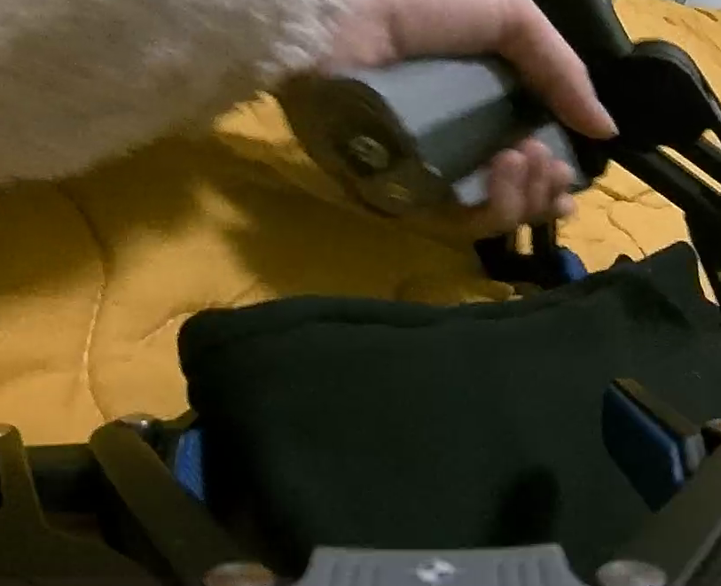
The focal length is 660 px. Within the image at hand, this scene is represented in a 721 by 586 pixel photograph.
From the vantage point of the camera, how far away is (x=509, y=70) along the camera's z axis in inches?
8.07

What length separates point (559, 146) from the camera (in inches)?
9.11

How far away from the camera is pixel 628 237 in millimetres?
391

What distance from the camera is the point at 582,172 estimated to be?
0.25 meters

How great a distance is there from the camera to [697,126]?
211 mm

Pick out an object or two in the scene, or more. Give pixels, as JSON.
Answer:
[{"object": "black garment", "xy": [446, 388]}]

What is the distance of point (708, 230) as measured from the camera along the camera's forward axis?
23.5 centimetres
